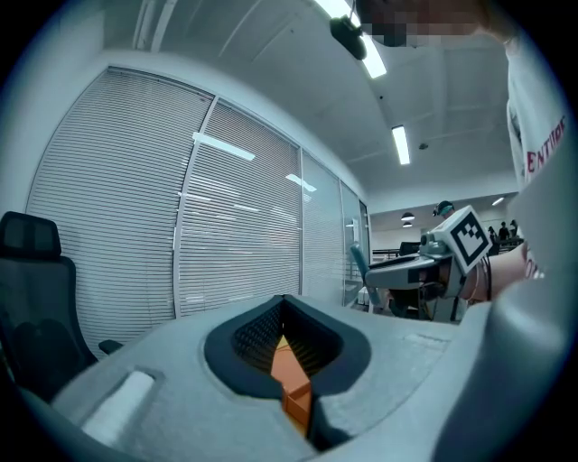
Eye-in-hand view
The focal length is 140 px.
Which one is farther, camera-wise: pixel x=172, y=187 or pixel x=353, y=191?
I think pixel x=353, y=191.
Relative to the camera, is pixel x=173, y=230 nearer than pixel x=318, y=161?
Yes
Which is farther from the spot the photo was taken from, pixel x=287, y=109 or pixel x=191, y=191?
Pixel x=287, y=109 is the farther one.
How far is pixel x=353, y=191 to pixel x=191, y=191? Report lengths in m.
Close to 3.10 m.
What distance is pixel x=279, y=180 from the camera at? Report lengths in m.
Somewhere near 1.31 m.
How far is pixel x=318, y=161 away from pixel x=279, y=180? Report lengths in m.
About 0.97 m, straight-line.
Measure the straight-line distance from pixel x=173, y=230 to pixel x=287, y=109. Report lengths in m.
Around 2.01 m, point to point.
